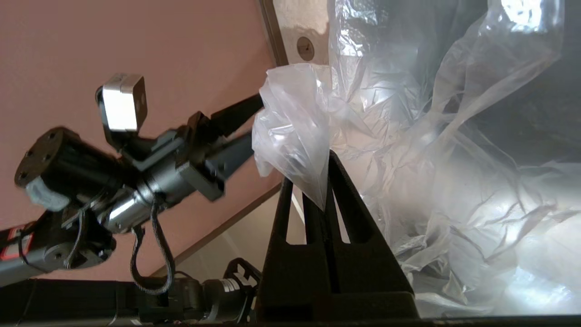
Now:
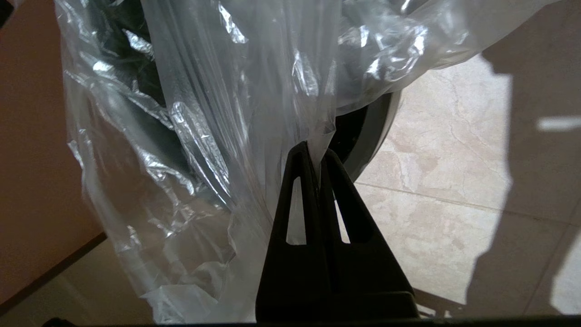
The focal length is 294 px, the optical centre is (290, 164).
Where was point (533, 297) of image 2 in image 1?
out of view
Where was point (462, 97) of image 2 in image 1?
out of view
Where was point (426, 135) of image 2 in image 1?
out of view
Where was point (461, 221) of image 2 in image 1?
out of view
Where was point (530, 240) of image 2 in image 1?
out of view
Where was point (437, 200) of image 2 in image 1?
out of view
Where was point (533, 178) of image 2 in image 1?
out of view
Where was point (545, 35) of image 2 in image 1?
out of view
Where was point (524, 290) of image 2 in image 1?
out of view
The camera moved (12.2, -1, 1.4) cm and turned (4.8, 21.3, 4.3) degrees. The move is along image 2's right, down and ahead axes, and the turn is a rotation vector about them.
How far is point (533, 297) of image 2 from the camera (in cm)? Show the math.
In image 1: out of view, so can't triangulate
Estimated depth ≈ 47.4 cm
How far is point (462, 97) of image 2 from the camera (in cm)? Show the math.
In image 1: out of view, so can't triangulate
Estimated depth ≈ 37.6 cm
